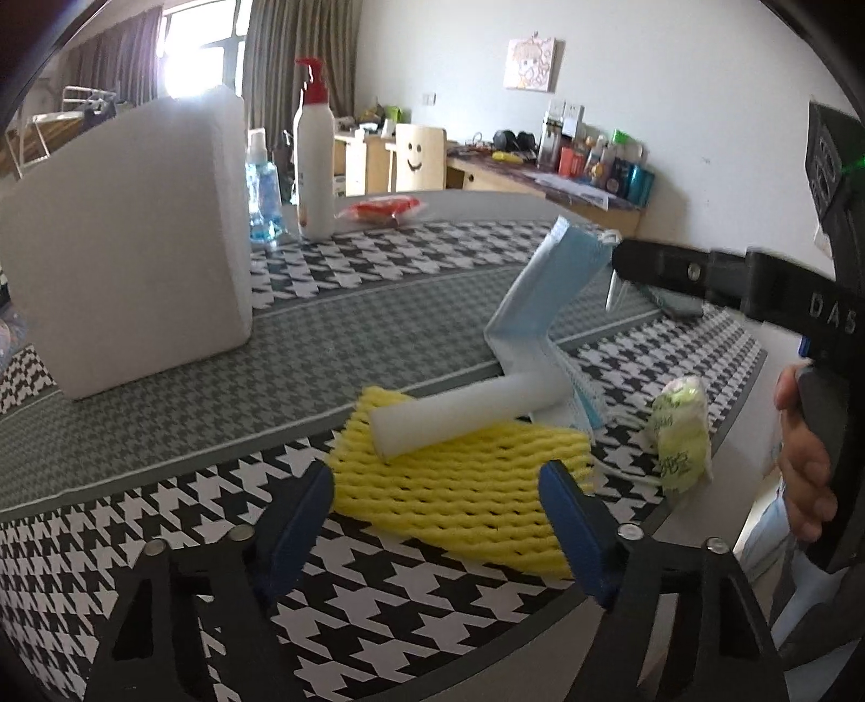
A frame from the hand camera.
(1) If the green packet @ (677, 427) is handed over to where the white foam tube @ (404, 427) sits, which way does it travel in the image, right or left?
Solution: Left.
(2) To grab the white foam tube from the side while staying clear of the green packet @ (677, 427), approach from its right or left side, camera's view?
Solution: Left.
